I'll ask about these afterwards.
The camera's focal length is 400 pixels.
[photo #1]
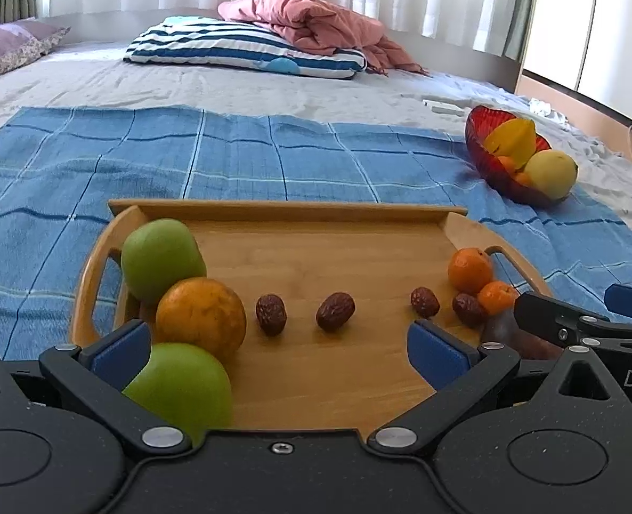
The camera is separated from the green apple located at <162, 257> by 23.4 centimetres.
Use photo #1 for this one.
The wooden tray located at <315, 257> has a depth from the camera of 34.0 centimetres.
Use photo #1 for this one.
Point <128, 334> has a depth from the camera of 11.8 centimetres.
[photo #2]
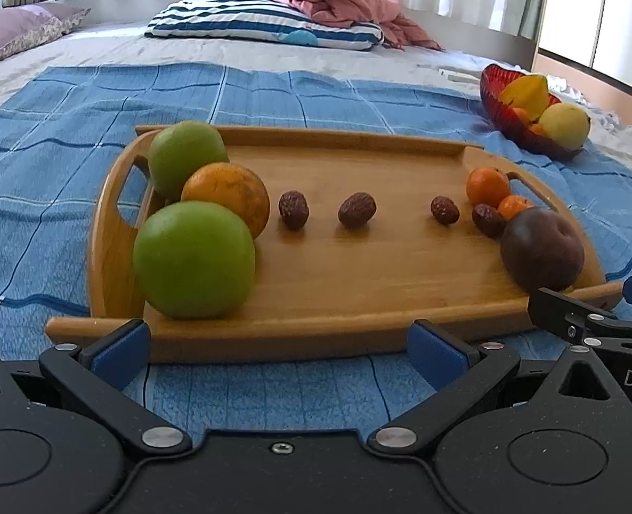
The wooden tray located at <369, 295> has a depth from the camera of 22.8 centimetres.
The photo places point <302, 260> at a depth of 24.3 centimetres.
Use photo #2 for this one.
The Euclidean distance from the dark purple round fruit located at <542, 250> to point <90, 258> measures 26.5 centimetres.
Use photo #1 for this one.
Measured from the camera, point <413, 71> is 142.0 centimetres away.
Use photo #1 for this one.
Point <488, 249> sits 36.6 centimetres from the camera.
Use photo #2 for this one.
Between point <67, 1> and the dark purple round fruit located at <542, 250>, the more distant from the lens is point <67, 1>.
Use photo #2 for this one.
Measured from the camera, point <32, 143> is 32.0 centimetres away.
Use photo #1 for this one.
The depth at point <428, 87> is 118.3 centimetres.
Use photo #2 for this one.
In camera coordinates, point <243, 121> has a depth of 42.4 centimetres.
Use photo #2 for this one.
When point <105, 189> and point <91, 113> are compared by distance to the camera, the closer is point <105, 189>.
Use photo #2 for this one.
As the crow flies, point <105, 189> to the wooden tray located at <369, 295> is 17.0 centimetres.
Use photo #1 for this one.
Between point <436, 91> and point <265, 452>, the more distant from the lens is point <436, 91>.
